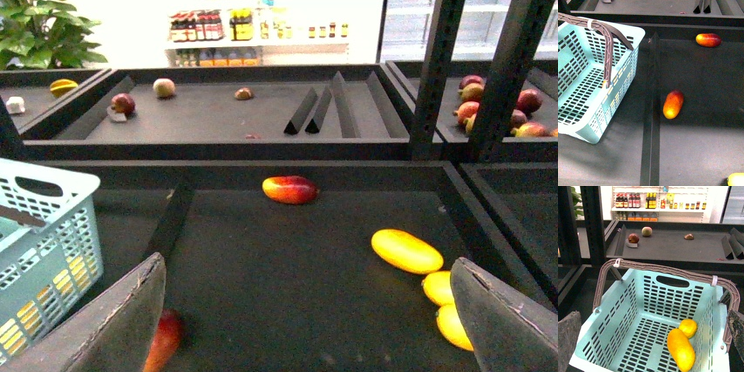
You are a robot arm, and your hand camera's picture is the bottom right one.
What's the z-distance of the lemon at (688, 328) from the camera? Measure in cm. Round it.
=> Approx. 58 centimeters
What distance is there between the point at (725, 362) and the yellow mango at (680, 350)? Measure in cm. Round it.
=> Approx. 19 centimeters
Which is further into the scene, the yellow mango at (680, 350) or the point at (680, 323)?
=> The point at (680, 323)
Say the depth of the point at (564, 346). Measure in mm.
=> Approx. 80 millimeters
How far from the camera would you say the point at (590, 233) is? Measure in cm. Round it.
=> Approx. 80 centimeters
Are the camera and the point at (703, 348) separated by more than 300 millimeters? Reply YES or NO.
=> YES
